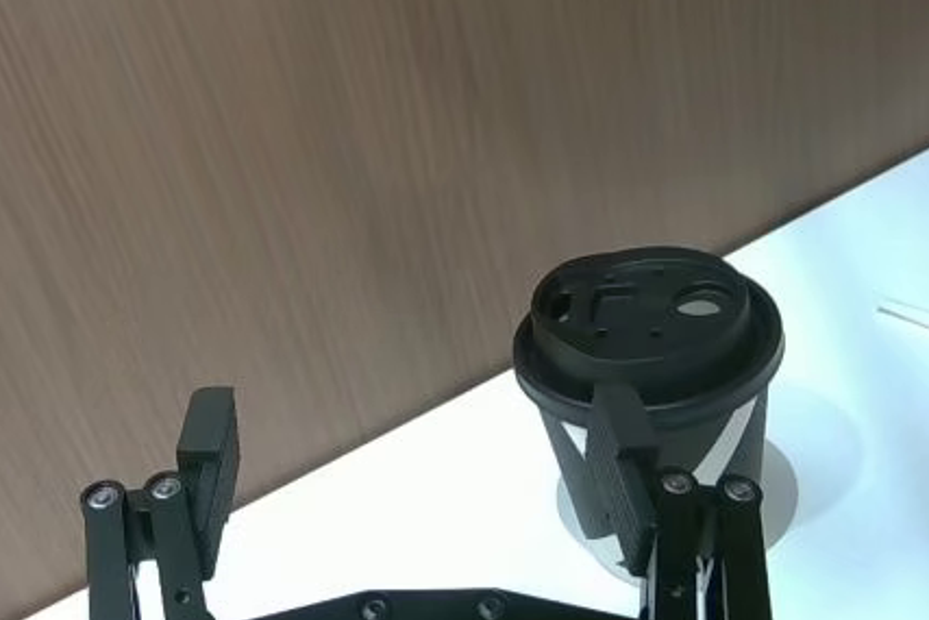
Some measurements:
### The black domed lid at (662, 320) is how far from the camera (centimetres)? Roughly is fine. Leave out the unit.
28

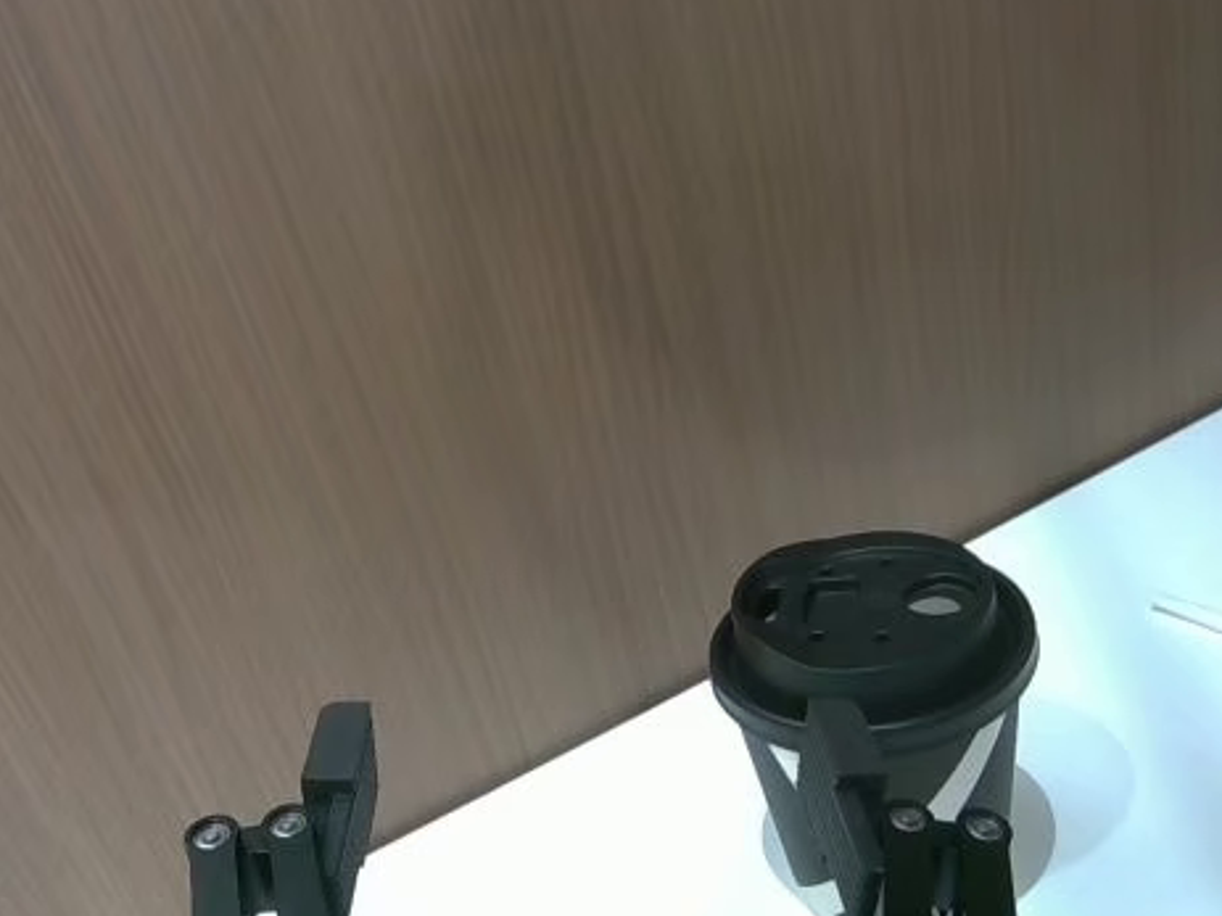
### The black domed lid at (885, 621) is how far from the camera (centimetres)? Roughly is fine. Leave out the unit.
28

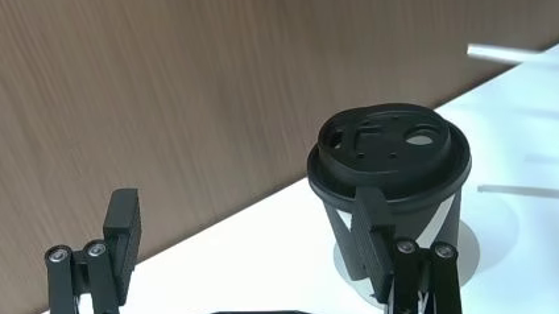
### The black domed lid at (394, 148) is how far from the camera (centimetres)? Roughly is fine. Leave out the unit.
28

